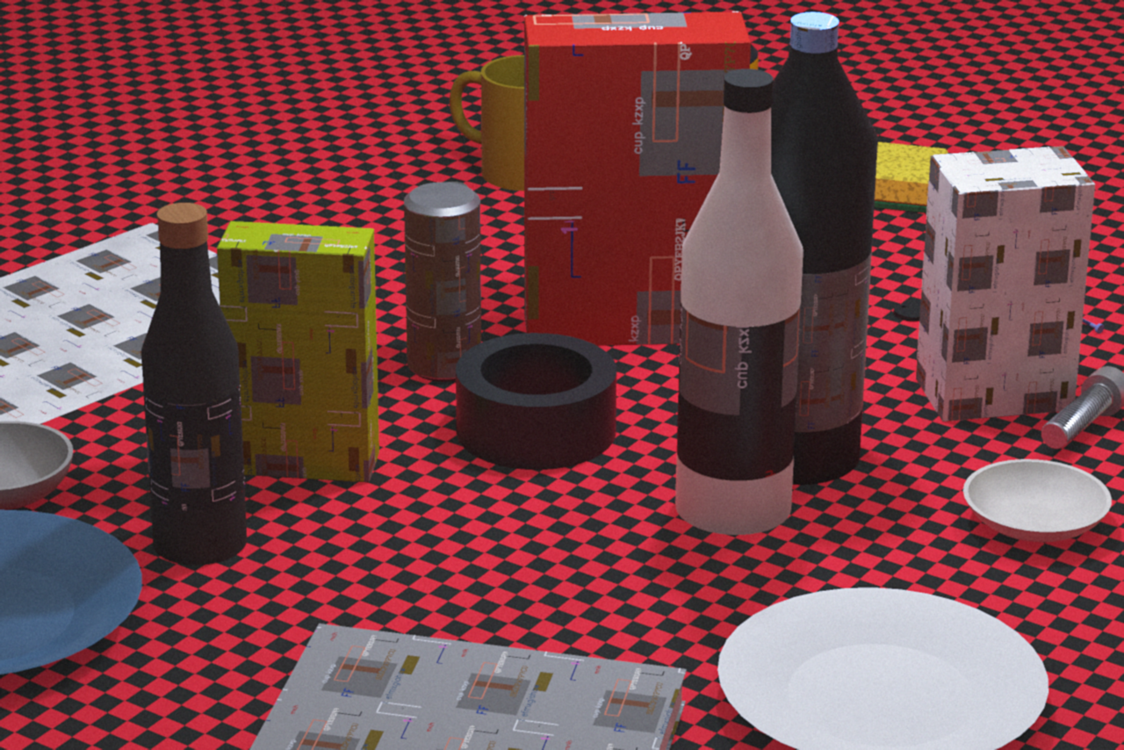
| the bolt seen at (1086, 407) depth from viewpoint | 2.10 m |
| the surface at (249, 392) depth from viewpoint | 2.02 m |
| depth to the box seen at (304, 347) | 2.00 m |
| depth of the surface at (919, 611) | 1.88 m |
